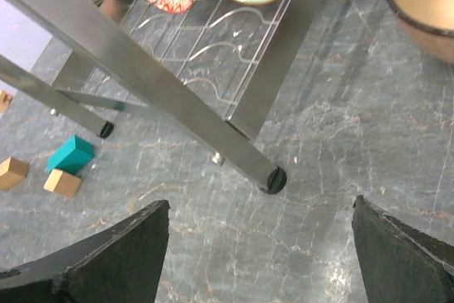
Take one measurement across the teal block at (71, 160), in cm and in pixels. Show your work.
Real size ~ 3.4 cm
Edge pixels: (59, 148), (80, 169)
Size in the image = sqrt((80 - 59)**2 + (169 - 148)**2) = 30 px
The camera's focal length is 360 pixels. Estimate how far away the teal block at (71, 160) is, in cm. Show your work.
Distance from the camera = focal length * real size / size in the image = 360 * 3.4 / 30 = 40.8 cm
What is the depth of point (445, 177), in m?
0.218
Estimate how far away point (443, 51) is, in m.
0.199
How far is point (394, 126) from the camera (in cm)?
24.8
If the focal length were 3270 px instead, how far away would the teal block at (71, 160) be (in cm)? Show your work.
Distance from the camera = focal length * real size / size in the image = 3270 * 3.4 / 30 = 370.6 cm
